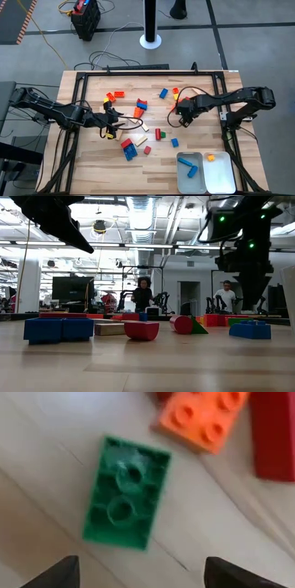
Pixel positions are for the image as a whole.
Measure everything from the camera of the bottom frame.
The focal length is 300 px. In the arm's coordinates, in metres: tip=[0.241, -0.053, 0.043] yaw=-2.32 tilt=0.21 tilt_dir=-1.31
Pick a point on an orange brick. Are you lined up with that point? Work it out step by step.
Orange brick: pixel (215, 398)
Spot straight below the gripper: (134, 545)
Gap right in the image ≈ 0.035 m
Gap up in the image ≈ 0.067 m
Image right, in the arm's axes = (cos(yaw), sin(yaw)) = (cos(-2.32), sin(-2.32)) = (-0.681, -0.732)
Image up, in the arm's axes = (-sin(yaw), cos(yaw)) = (0.732, -0.681)
Move = gap right × image right + gap up × image up = 0.035 × (-0.681, -0.732) + 0.067 × (0.732, -0.681) = (0.025, -0.071) m
Goal = tip + move = (0.241, -0.053) + (0.025, -0.071) = (0.266, -0.124) m
Length of the move = √(0.025² + (-0.071)²) = 0.075 m
Lined up (within 0.02 m)? 0.075 ≥ 0.02, so no
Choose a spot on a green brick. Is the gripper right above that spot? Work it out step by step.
Green brick: pixel (127, 492)
Spot straight below the gripper: (134, 545)
Gap right in the image ≈ -0.003 m
Gap up in the image ≈ 0.024 m
Image right, in the arm's axes = (cos(yaw), sin(yaw)) = (cos(-2.32), sin(-2.32)) = (-0.681, -0.732)
Image up, in the arm's axes = (-sin(yaw), cos(yaw)) = (0.732, -0.681)
Move = gap right × image right + gap up × image up = -0.003 × (-0.681, -0.732) + 0.024 × (0.732, -0.681) = (0.020, -0.014) m
Goal = tip + move = (0.241, -0.053) + (0.020, -0.014) = (0.261, -0.067) m
Length of the move = √(0.020² + (-0.014)²) = 0.024 m
Lined up (within 0.02 m)? 0.024 ≥ 0.02, so no
